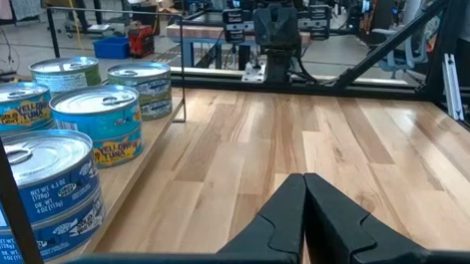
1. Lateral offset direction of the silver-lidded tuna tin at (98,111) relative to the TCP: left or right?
left
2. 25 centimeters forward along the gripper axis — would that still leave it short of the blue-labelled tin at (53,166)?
no
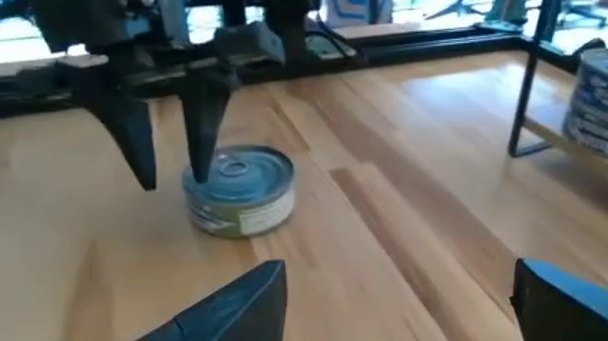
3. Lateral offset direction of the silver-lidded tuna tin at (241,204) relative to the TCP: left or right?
left
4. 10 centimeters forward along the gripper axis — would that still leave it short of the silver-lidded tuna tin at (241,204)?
yes
